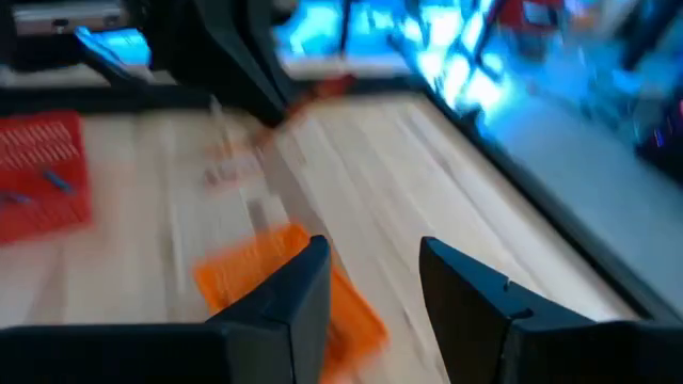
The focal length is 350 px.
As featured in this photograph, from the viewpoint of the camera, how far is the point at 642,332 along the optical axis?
3.6 centimetres

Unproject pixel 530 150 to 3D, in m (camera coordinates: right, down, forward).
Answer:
(1.230, -0.276, 2.315)

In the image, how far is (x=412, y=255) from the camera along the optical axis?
1.404 ft

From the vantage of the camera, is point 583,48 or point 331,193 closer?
point 331,193

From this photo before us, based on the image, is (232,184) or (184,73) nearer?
(184,73)

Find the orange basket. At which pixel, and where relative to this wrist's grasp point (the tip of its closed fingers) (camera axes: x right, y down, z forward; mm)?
(252, 265), offset (-109, 56, 244)

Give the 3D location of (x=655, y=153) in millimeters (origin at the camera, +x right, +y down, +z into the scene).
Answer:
(2175, -275, 2419)

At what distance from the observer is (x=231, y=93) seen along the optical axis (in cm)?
18.7

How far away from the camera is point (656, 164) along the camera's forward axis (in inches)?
95.39

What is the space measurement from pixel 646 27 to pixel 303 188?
4.046 meters

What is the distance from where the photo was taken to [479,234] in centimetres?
47.2

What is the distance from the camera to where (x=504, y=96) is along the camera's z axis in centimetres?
282.7

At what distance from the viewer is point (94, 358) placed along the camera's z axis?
0.035 m

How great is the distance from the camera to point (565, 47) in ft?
11.720

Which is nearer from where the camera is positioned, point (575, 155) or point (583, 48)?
point (575, 155)

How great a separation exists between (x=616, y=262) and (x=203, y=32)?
541mm

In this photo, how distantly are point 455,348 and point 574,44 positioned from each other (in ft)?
14.835

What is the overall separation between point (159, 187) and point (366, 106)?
0.390m
